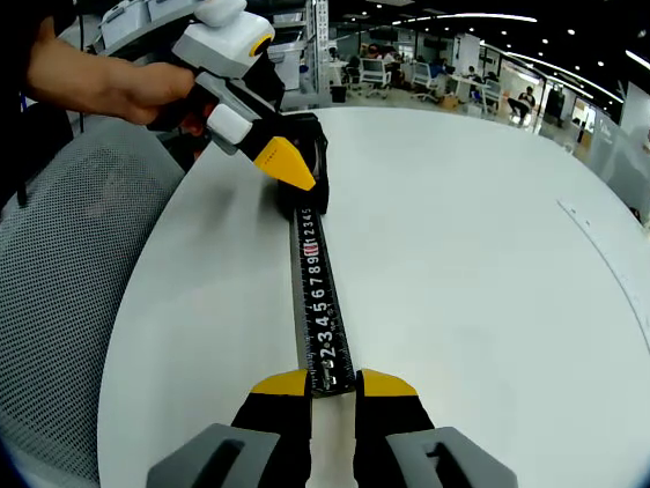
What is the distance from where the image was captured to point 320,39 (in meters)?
0.717

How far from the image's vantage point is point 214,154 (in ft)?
1.181

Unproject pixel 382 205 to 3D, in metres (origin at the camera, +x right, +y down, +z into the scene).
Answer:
(0.056, -0.038, 0.235)

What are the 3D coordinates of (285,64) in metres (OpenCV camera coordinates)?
(-0.191, -0.814, 0.880)

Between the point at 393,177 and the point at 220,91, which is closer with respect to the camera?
the point at 220,91

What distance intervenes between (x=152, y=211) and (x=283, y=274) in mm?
231

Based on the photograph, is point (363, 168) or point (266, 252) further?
point (363, 168)

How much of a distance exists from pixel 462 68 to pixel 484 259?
560.5cm

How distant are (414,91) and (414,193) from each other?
15.868ft

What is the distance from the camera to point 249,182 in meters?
0.277

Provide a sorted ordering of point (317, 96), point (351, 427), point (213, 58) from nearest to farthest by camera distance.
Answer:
1. point (351, 427)
2. point (213, 58)
3. point (317, 96)

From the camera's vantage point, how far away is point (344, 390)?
101 mm

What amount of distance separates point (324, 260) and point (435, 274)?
0.086 meters

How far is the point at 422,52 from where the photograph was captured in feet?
12.076

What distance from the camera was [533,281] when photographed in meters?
0.160

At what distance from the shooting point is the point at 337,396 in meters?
0.116

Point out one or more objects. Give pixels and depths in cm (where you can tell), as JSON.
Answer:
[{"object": "grey mesh chair", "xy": [43, 303]}, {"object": "blade", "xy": [318, 303], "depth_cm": 13.7}]

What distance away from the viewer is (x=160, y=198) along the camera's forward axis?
0.936ft
